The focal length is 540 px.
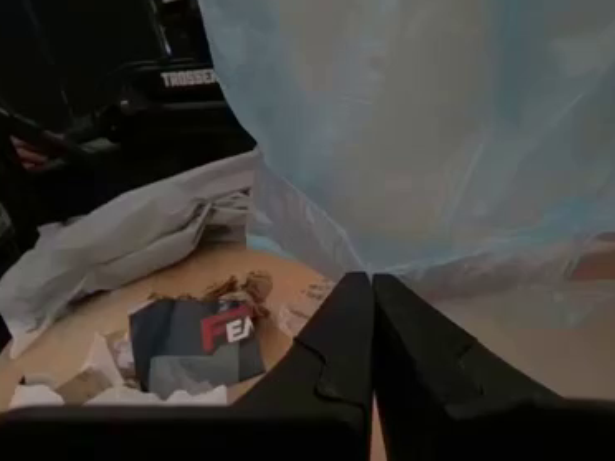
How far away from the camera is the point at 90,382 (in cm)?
43.9

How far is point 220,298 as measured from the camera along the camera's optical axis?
45.9 cm

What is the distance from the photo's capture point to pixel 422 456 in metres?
0.068

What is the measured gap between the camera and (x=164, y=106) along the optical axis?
2.554 feet

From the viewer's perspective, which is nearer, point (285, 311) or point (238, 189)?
point (285, 311)

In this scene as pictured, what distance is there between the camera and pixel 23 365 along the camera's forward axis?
0.514 m

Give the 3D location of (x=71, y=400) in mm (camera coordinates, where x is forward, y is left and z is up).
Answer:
(431, 186, -134)

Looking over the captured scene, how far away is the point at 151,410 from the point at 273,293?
486 millimetres

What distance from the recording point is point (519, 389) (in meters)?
0.062

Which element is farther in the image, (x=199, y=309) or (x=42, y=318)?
(x=42, y=318)

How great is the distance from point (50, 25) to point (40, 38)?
0.043 metres

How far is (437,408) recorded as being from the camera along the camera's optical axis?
6.2 centimetres

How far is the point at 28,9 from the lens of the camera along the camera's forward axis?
4.365 ft

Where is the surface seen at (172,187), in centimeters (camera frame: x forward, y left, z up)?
(66.7, 16.7, 5.4)

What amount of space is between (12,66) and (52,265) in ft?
3.209

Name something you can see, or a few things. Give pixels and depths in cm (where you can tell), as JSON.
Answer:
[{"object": "bag", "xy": [523, 71]}, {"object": "black-and-white packet", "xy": [197, 344], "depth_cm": 43.2}]

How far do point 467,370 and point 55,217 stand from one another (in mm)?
787

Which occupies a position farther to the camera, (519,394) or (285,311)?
(285,311)
